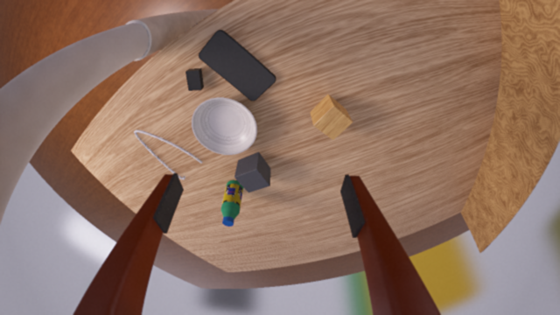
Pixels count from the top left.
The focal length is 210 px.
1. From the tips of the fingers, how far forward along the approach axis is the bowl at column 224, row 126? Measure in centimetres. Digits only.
32.3
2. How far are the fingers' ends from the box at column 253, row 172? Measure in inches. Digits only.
14.2
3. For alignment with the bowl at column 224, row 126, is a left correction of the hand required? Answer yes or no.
yes
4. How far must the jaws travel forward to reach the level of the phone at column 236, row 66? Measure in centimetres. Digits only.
31.3
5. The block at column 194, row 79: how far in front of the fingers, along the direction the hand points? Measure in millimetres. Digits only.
306
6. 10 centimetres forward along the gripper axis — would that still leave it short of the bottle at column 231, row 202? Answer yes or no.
yes
